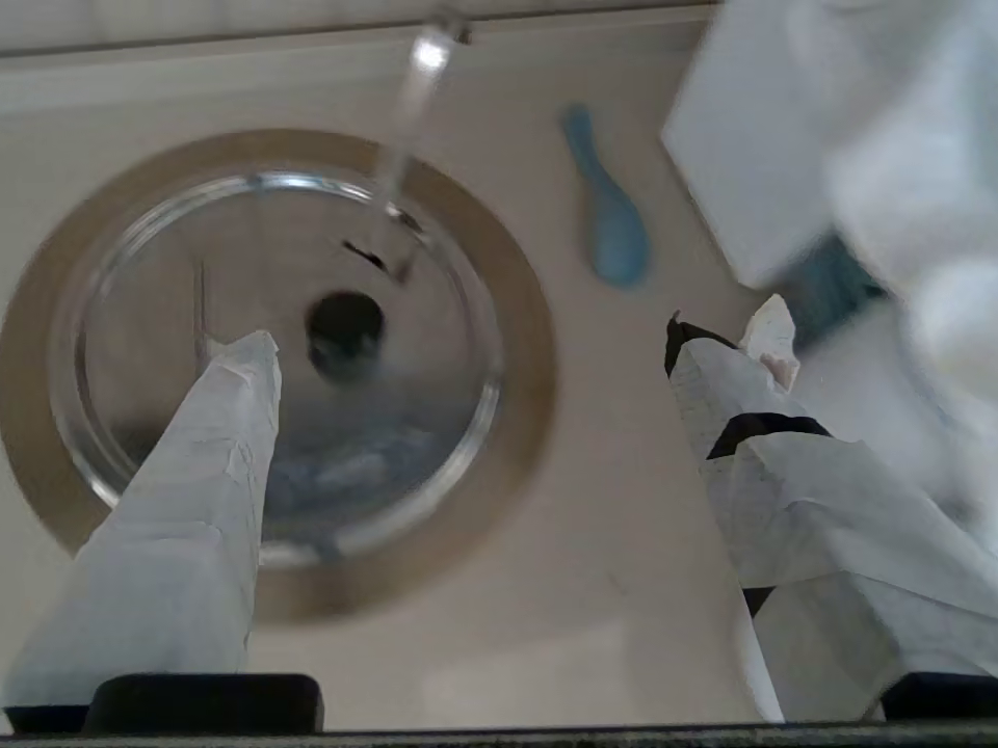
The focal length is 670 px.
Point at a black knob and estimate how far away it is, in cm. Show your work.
Position in the image: (344, 327)
Opposite edges: (345, 291), (345, 383)
Size in pixels = 383 - 291 = 92 px
Real size ≈ 5.3 cm
Distance = focal length * real size / size in pixels = 670 * 5.3 / 92 = 38.6 cm
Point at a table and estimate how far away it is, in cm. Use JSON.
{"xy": [609, 623], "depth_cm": 34.8}
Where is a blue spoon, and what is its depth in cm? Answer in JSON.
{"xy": [612, 222], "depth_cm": 43.7}
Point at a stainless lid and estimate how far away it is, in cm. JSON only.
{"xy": [401, 416], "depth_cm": 38.3}
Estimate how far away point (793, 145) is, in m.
0.363
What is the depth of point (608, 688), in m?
0.335
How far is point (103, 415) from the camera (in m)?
0.362
